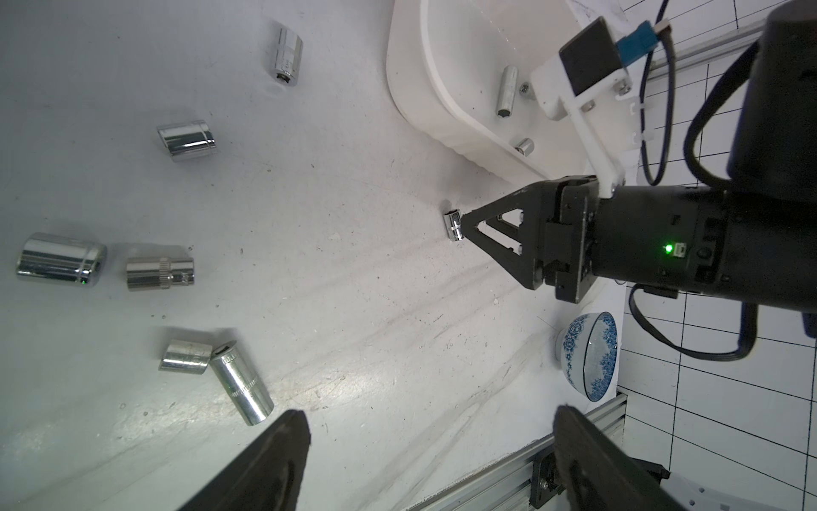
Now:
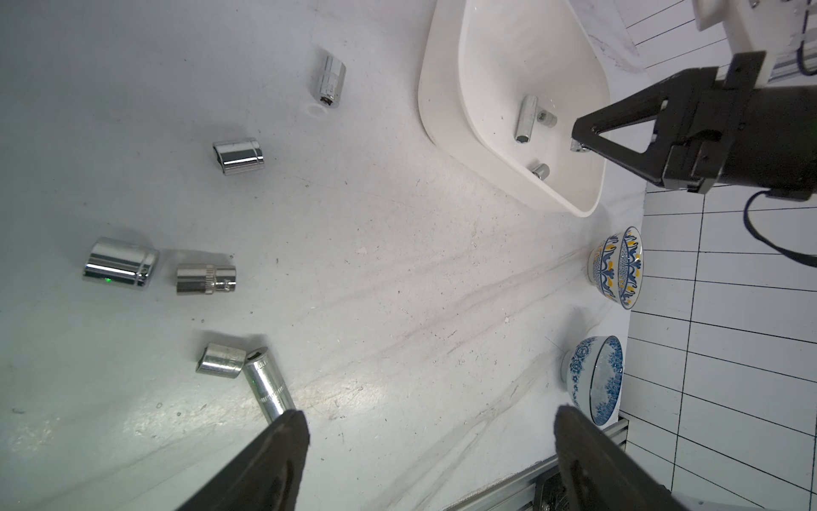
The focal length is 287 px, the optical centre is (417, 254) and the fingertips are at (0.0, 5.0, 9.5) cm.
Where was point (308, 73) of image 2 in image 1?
[262, 48]
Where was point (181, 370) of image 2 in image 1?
[143, 368]
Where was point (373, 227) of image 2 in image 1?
[345, 211]
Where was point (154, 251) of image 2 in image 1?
[99, 245]
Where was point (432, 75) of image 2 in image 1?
[398, 48]
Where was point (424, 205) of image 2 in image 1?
[400, 186]
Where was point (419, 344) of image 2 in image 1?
[403, 330]
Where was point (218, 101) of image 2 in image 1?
[159, 81]
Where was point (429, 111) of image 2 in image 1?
[399, 87]
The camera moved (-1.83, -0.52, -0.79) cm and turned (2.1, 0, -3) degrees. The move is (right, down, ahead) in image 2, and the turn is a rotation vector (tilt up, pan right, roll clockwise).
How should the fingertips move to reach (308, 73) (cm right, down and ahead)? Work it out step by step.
Same point in image 1: (262, 48)
Lens distortion: small
Without the rotation = (262, 48) rotated by (-2.1, 0, 3) degrees = (276, 56)
Shift in x = 276 - 308 = -32 px
Pixels from centre = 276 - 417 = -141 px
Depth = (focal length * move right - pixels from centre * move ahead) / shift = (287 * (-1.83) - (-141) * (-0.79)) / (-32) = (-525.21 - 111.39) / (-32) = -636.6 / (-32) = 19.9 cm
Right of the camera ≈ -7.6 cm
Down from the camera ≈ -11.8 cm
From the fingertips = (right, down, depth) - fingertips = (-7.6, -11.8, 19.9) - (0.0, 5.0, 9.5) = (-7.6, -16.8, 10.4) cm
Is that point where the fingertips would close? no
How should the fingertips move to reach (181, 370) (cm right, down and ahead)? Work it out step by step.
Same point in image 1: (143, 368)
Lens distortion: small
Without the rotation = (143, 368) rotated by (-2.1, 0, 3) degrees = (133, 366)
Shift in x = 133 - 181 = -48 px
Pixels from centre = 133 - 417 = -284 px
Depth = (focal length * move right - pixels from centre * move ahead) / shift = (287 * (-1.83) - (-284) * (-0.79)) / (-48) = (-525.21 - 224.36) / (-48) = -749.57 / (-48) = 15.6 cm
Right of the camera ≈ -12.9 cm
Down from the camera ≈ 5.9 cm
From the fingertips = (right, down, depth) - fingertips = (-12.9, 5.9, 15.6) - (0.0, 5.0, 9.5) = (-12.9, 0.9, 6.1) cm
Is that point where the fingertips would close? no
